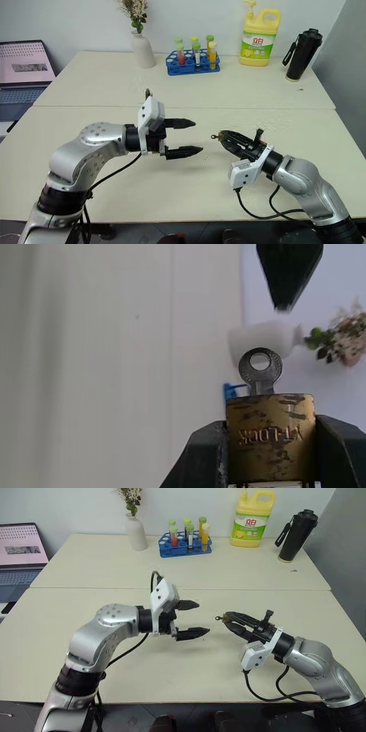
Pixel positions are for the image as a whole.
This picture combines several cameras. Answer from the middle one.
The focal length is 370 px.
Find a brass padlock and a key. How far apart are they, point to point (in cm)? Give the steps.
Brass padlock: at (270, 439), depth ≈ 9.4 cm
Key: at (260, 371), depth ≈ 10.8 cm
Difference in the image plane ≈ 1.8 cm
Depth difference = 10.8 - 9.4 = 1.4 cm
Distance = sqrt(difference in the image plane^2 + depth difference^2) = sqrt(1.8^2 + 1.4^2) = 2.3 cm
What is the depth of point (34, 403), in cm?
19.8
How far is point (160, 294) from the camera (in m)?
0.382
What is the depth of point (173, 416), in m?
0.372
